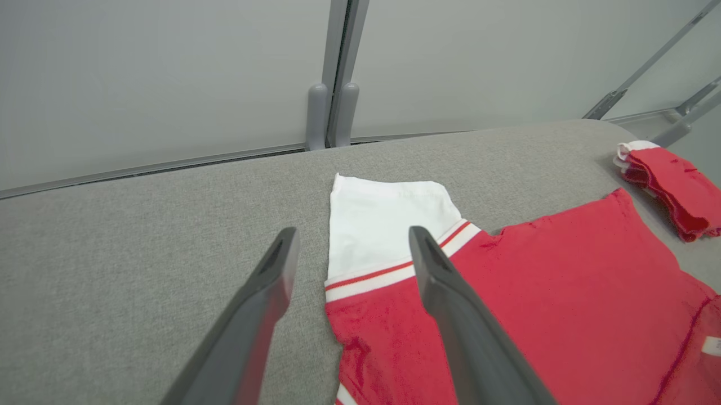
Between the surface at (601, 107) and the surface at (462, 136), the distance is 101.4 cm.
Between the surface at (65, 69) and the surface at (178, 202), the distance is 33.2 cm.
Between the surface at (374, 109) and the surface at (265, 55), the distance is 27.9 cm.
